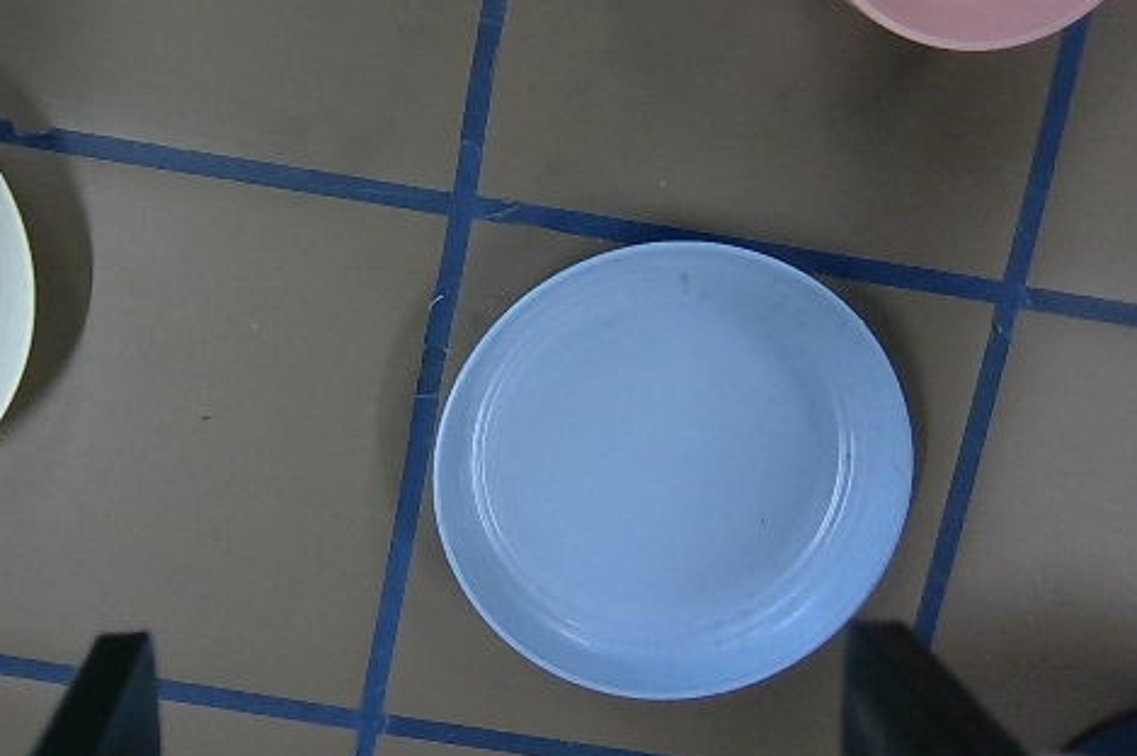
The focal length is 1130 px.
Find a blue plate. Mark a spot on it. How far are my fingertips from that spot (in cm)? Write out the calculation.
Where the fingertips would meet: pixel (492, 653), depth ≈ 16.0 cm
Blue plate: pixel (672, 468), depth ≈ 49.5 cm
Forward = object depth − fingertip depth = 49.5 − 16.0 = 33.5 cm
Right of the fingertips ≈ 10.4 cm
Down from the fingertips ≈ 4.0 cm
Total distance = √(forward² + right² + down²) = √(33.5² + 10.4² + 4.0²) = 35.3 cm
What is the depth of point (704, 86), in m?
0.472
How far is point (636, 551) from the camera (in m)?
0.501
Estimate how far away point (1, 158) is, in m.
0.476
